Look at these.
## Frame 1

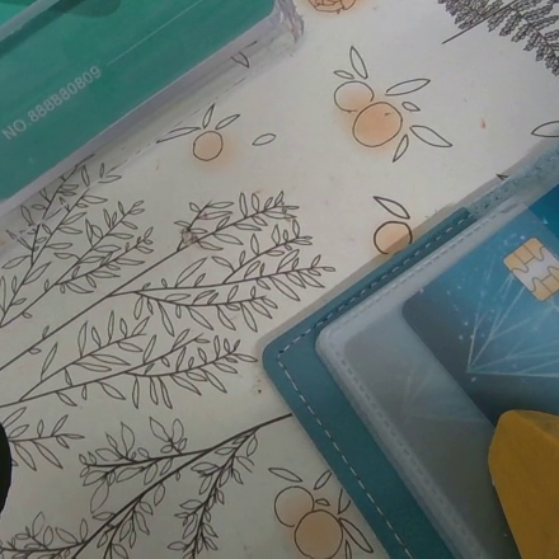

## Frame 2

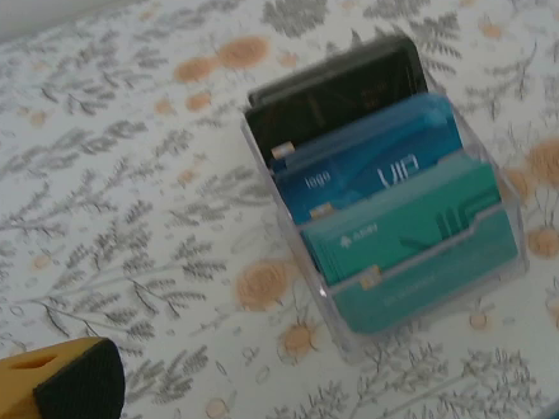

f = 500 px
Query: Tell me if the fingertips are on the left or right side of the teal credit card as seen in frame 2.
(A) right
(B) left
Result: B
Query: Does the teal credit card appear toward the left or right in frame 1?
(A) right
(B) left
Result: A
